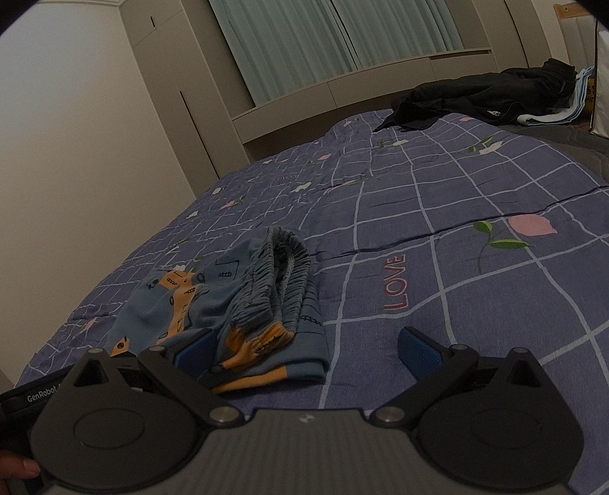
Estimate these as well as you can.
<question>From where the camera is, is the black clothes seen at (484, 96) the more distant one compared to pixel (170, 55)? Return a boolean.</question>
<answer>false</answer>
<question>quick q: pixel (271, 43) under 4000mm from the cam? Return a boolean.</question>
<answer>true</answer>
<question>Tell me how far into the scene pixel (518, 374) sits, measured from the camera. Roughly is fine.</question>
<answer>69mm</answer>
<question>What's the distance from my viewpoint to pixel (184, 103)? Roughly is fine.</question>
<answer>1654mm</answer>
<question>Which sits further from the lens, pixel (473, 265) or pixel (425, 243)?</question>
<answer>pixel (425, 243)</answer>
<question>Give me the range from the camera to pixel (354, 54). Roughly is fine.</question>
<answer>1678mm</answer>
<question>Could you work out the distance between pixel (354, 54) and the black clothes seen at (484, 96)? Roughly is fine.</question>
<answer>1525mm</answer>
